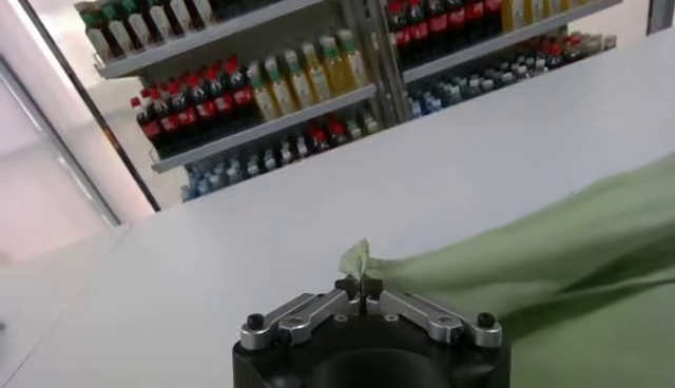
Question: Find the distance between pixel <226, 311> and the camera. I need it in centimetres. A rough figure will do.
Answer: Around 35 cm.

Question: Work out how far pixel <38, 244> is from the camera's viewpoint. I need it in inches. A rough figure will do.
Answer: Looks like 79 in.

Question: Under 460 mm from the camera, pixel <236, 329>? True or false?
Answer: True

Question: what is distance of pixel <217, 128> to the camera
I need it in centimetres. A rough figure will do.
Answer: Somewhere near 128 cm.

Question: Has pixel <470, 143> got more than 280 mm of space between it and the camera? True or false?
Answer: True

